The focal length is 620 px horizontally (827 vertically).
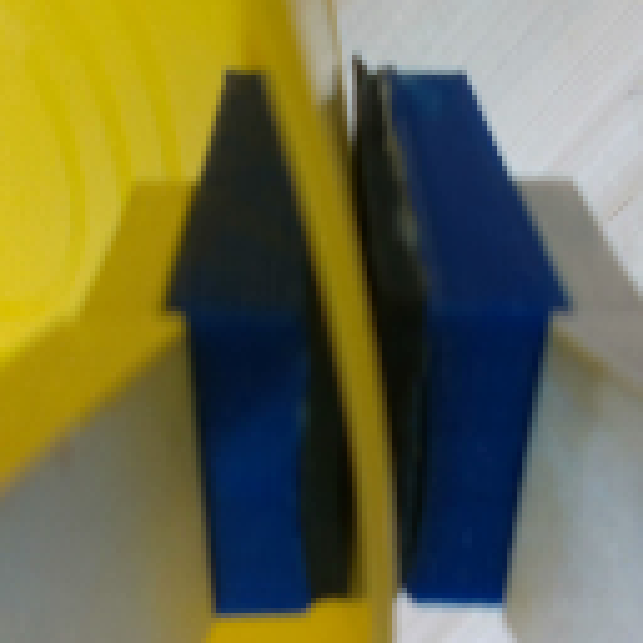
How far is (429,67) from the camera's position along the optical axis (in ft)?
0.922

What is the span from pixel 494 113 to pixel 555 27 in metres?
0.036

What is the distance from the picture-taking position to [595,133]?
28.8 centimetres

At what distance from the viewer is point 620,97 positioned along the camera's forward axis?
282 millimetres

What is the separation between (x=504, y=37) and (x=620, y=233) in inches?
3.64

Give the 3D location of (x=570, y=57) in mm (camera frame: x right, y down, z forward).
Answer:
(110, -87, 277)

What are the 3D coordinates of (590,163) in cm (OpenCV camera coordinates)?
(12.5, -5.5, 29.2)

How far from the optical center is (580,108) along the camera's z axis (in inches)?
11.19

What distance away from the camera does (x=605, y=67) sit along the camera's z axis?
0.278 m

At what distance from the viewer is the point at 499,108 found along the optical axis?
0.285 meters

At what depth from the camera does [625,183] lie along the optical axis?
29.4 cm

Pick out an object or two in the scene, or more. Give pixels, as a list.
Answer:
- thin yellow dish (77, 178)
- grabber (354, 354)

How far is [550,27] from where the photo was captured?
0.897ft
